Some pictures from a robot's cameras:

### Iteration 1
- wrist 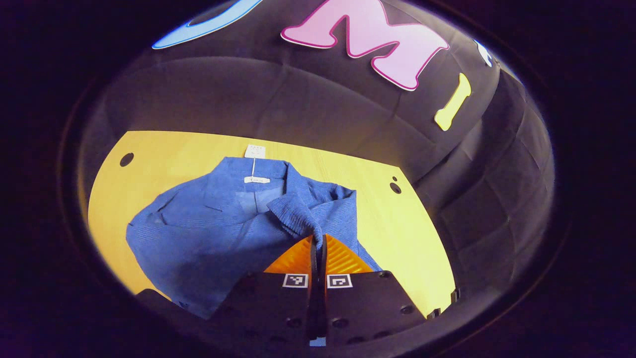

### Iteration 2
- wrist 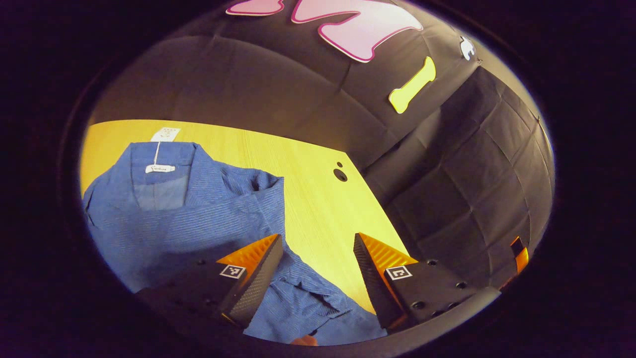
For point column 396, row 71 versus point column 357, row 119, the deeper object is point column 357, row 119.
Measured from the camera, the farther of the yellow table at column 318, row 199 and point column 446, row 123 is point column 446, row 123.
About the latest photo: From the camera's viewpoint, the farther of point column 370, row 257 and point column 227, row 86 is point column 227, row 86.
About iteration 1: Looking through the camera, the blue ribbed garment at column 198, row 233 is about 7.6 inches away.
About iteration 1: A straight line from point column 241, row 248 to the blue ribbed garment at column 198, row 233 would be 3.3 inches long.
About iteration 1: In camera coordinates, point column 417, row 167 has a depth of 26.2 inches.
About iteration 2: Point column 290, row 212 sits 11.3 inches from the camera.
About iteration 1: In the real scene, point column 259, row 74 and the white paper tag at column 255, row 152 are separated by 8.4 inches, point to point.
